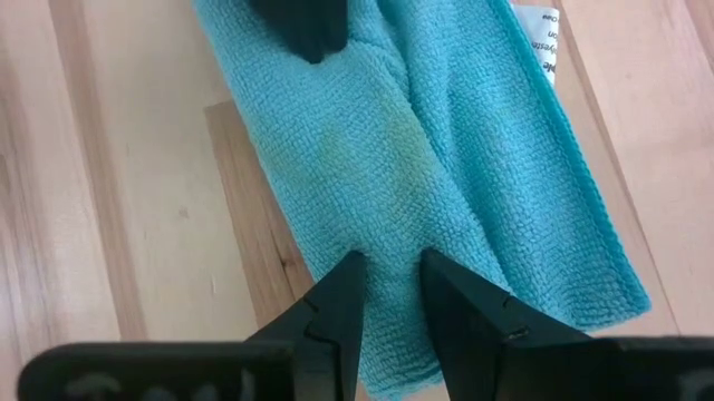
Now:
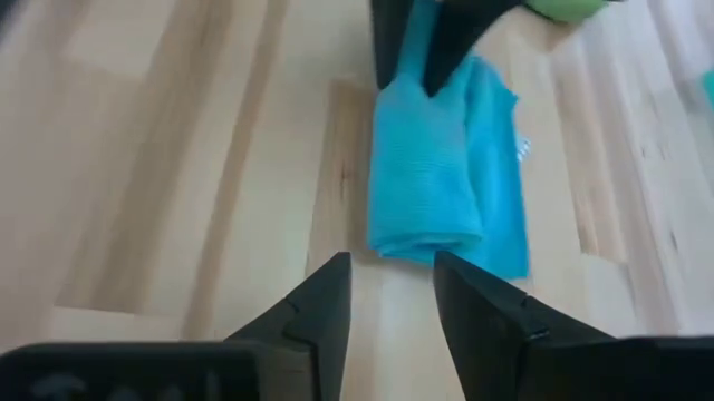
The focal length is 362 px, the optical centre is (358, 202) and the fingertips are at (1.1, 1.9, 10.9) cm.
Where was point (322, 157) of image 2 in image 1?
[238, 239]
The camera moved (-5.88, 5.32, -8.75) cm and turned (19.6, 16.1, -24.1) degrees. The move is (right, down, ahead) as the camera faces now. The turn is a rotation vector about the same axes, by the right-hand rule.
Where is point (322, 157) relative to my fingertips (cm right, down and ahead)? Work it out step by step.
Same point in image 1: (238, 239)
Lens distortion: small
Corrected for the turn = (238, 239) rotated by (-19.6, -16.1, 24.1) degrees = (60, 295)
Disparity in x = 60 − 322 = -262 px
Pixels from centre = 60 − 358 = -298 px
Depth = (focal length × move right − pixels from centre × move ahead) / disparity = (362 × (-5.88) − (-298) × (-8.75)) / (-262) = (-2128.56 − 2607.5) / (-262) = -4736.06 / (-262) = 18.1 cm
Right of the camera = (x − centre x) × depth / focal length = (322 − 358) × 18.1 / 362 = -1.8 cm
Down from the camera = (y − centre y) × depth / focal length = (157 − 202) × 18.1 / 362 = -2.3 cm
From the fingertips = (right, down, depth) − fingertips = (-1.8, -2.3, 18.1) − (1.1, 1.9, 10.9) = (-2.9, -4.2, 7.2) cm
Between the fingers? no
